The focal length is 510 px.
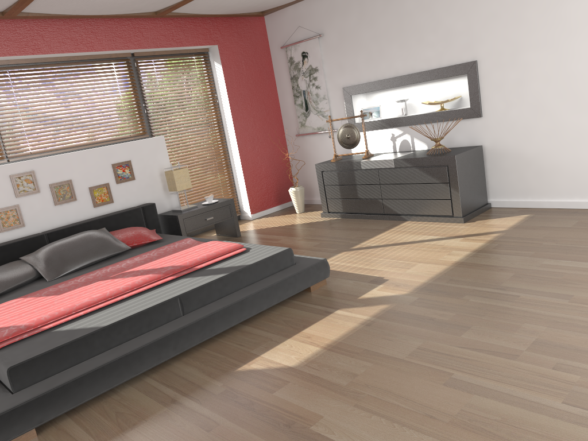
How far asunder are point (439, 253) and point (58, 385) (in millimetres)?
2675

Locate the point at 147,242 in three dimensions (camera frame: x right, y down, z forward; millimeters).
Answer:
(-1265, 191, 4408)

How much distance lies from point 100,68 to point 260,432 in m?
4.35

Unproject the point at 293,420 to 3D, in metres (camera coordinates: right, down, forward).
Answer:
(0.00, 0.82, 2.09)

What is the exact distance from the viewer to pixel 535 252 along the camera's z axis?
347 centimetres

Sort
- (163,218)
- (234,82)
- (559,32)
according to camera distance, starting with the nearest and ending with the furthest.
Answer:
1. (559,32)
2. (163,218)
3. (234,82)

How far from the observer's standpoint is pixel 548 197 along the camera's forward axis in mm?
4488

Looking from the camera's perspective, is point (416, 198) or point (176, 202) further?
point (176, 202)

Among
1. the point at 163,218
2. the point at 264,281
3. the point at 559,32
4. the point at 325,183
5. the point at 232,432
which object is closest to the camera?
the point at 232,432

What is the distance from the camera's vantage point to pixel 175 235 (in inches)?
202

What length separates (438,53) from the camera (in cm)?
485

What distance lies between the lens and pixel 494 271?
327cm

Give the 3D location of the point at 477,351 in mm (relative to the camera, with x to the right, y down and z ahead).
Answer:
(851, 606, 2361)

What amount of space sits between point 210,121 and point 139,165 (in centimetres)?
124

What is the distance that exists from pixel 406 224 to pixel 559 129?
1.51 meters

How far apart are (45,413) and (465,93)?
14.6 feet

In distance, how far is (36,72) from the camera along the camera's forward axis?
15.8ft

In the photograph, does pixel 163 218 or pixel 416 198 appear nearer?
pixel 416 198

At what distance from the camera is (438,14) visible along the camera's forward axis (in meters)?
4.75

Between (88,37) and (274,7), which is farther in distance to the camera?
(274,7)

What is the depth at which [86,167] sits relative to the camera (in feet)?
15.8

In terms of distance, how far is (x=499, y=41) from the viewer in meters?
4.42

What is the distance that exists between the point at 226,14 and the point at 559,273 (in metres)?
4.31
